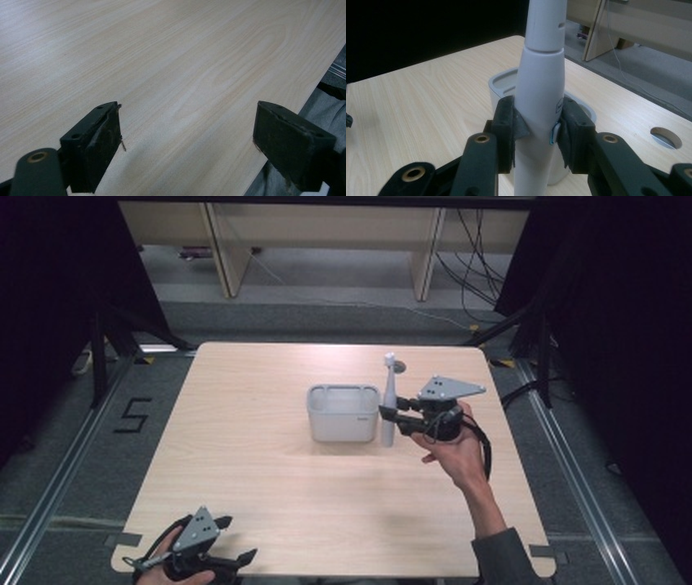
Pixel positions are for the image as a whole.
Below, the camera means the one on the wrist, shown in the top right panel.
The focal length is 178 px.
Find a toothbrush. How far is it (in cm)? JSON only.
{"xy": [540, 98], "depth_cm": 8.2}
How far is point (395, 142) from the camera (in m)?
0.310
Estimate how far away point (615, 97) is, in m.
0.409
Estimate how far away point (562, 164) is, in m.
0.228
